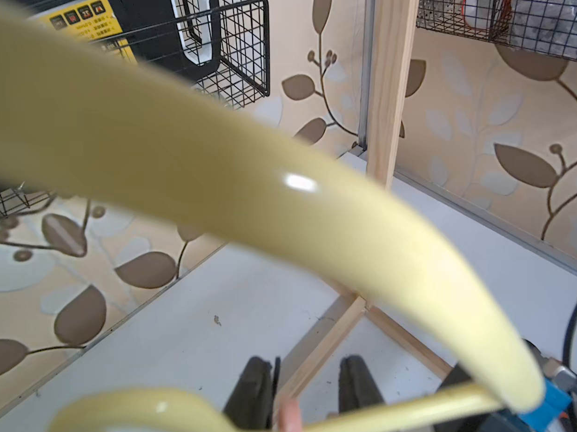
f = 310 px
* **end effector lateral offset to the pink clip @ (289,424):** left 0.4cm
